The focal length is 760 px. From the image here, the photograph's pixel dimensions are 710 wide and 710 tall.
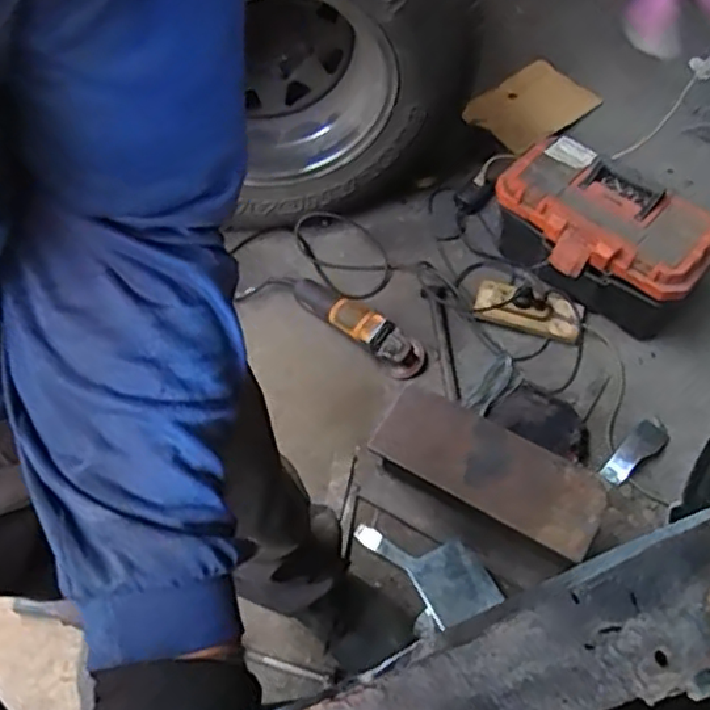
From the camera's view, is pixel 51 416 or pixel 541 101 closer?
pixel 51 416

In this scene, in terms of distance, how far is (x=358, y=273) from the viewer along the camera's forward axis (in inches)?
60.28

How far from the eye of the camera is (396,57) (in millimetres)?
1236

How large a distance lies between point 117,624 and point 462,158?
1.451 meters

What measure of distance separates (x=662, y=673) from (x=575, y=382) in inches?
46.61

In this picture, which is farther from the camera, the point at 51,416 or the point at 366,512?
the point at 366,512

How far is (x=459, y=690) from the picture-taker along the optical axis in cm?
26.3

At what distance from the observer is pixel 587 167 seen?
1.350 meters

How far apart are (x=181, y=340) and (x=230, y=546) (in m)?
0.103

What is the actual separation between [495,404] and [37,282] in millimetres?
1128

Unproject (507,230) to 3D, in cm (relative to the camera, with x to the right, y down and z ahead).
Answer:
(30.9, -25.4, 152.6)

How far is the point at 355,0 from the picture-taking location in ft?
3.659

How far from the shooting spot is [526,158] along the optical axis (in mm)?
1400

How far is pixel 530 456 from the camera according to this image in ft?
3.460

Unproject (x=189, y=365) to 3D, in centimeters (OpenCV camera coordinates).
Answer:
(-8.0, 0.5, 36.6)

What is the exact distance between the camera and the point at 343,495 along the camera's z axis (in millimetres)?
1308

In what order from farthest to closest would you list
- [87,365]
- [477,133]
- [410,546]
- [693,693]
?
[477,133], [410,546], [87,365], [693,693]

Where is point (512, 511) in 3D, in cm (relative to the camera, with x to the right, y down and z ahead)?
(20.9, 20.7, 101.4)

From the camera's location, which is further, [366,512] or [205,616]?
[366,512]

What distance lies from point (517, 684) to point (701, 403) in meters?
1.241

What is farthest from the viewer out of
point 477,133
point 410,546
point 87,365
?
point 477,133

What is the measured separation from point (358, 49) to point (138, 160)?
3.584ft

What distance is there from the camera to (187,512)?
37.0 centimetres
